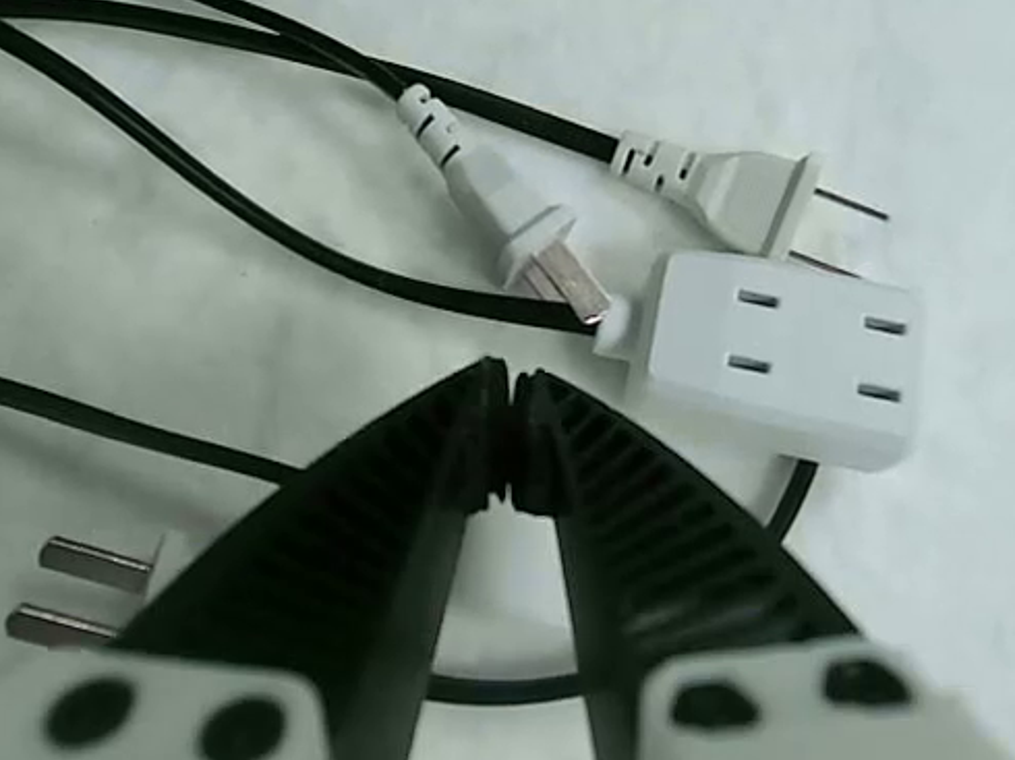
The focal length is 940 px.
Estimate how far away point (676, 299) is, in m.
0.17
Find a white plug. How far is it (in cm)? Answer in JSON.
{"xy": [790, 357], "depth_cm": 16.1}
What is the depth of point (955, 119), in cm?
20.4
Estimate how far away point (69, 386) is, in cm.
16.3
